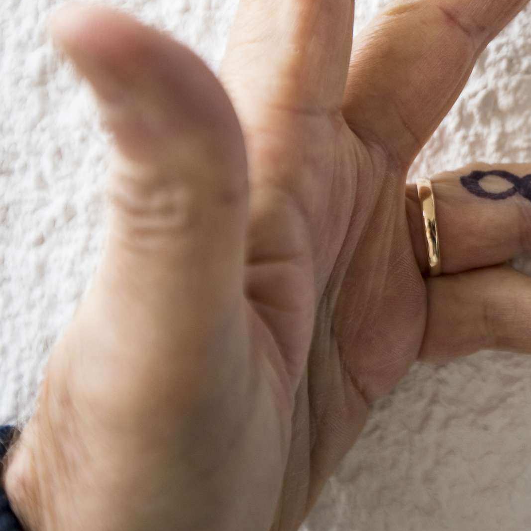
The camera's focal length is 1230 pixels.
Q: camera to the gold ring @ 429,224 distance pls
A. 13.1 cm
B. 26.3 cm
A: B
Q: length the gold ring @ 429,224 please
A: 2.1 cm
